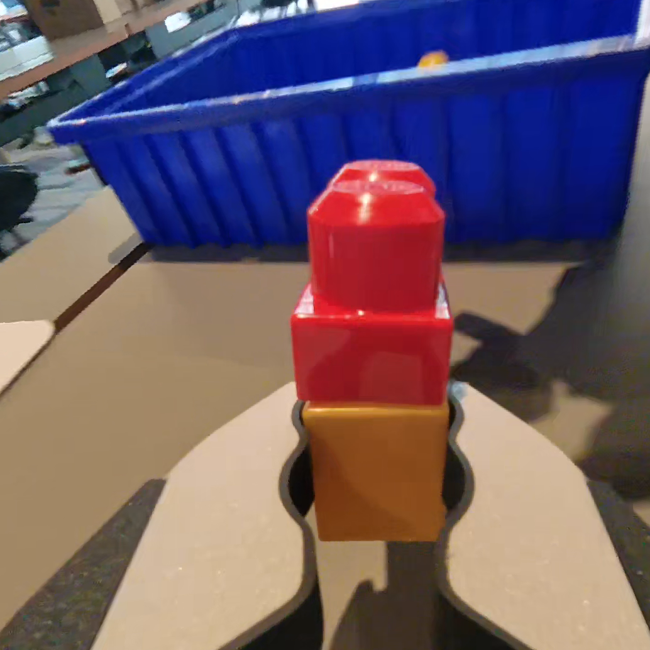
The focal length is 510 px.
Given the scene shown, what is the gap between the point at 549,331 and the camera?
0.258 metres

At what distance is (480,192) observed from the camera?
1.073 ft

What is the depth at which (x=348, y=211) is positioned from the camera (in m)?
0.096

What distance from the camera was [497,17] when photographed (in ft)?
1.601

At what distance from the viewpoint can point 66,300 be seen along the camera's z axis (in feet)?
1.459

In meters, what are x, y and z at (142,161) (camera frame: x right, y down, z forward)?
(-0.131, -0.111, 0.429)

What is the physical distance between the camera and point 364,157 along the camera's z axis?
0.345 meters

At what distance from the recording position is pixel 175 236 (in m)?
0.470

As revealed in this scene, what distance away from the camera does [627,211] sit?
330 millimetres

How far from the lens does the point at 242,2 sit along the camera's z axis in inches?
113.48
